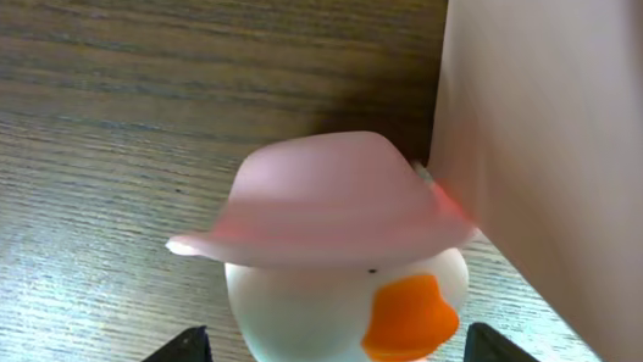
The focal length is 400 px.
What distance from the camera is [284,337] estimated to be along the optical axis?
7.2 centimetres

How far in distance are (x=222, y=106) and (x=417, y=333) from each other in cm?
7.8

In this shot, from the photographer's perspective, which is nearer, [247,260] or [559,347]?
[247,260]

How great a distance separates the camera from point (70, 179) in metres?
0.12

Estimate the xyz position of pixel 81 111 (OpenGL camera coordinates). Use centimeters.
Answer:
(-6.8, 2.0, -11.6)

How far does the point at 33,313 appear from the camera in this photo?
13.5 centimetres

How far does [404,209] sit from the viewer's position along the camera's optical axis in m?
0.07

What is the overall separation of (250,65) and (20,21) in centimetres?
6.3

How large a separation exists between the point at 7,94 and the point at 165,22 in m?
0.05

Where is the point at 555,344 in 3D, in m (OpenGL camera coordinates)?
(0.076, -0.053, -0.122)

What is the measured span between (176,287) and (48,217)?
0.144ft

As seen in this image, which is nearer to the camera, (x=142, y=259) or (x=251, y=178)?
(x=251, y=178)

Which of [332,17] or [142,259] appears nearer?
[332,17]

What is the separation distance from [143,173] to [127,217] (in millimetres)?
15

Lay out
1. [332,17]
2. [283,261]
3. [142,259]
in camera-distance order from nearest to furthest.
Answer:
[283,261] < [332,17] < [142,259]

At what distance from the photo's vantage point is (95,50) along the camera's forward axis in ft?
0.36

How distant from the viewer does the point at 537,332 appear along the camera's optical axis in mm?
121

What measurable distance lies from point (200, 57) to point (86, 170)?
0.160 ft

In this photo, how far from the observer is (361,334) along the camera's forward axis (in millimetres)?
69

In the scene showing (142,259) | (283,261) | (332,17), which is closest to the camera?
(283,261)

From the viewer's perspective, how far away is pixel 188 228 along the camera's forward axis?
0.12m

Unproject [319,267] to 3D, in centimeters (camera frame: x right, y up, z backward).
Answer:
(0.0, -1.5, -6.8)

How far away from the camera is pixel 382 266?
0.222ft
